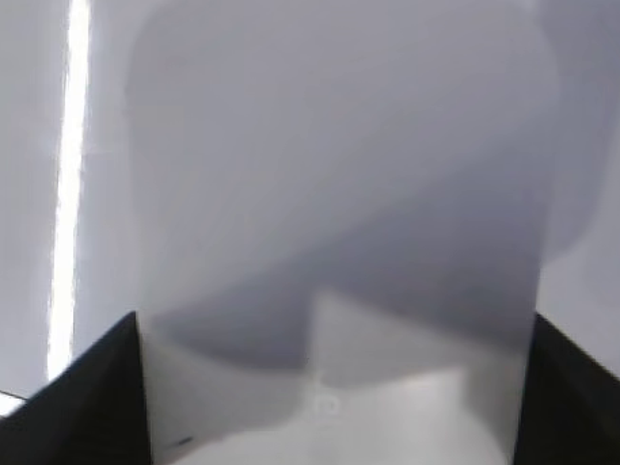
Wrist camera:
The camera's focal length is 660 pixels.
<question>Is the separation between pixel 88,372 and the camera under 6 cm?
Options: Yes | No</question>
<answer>No</answer>
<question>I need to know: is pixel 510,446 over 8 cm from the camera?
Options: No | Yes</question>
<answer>Yes</answer>
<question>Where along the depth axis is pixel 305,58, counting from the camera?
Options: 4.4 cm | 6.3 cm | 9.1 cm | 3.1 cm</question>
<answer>9.1 cm</answer>
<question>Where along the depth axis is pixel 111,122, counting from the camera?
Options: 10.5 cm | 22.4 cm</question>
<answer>22.4 cm</answer>
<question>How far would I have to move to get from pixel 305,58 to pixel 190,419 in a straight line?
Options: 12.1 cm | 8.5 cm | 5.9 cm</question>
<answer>5.9 cm</answer>
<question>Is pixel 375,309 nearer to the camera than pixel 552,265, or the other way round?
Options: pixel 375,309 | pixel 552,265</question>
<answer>pixel 375,309</answer>
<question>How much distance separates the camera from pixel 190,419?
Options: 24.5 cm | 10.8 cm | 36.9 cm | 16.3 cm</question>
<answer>10.8 cm</answer>
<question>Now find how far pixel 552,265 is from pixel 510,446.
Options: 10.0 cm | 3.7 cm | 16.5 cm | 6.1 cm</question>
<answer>10.0 cm</answer>
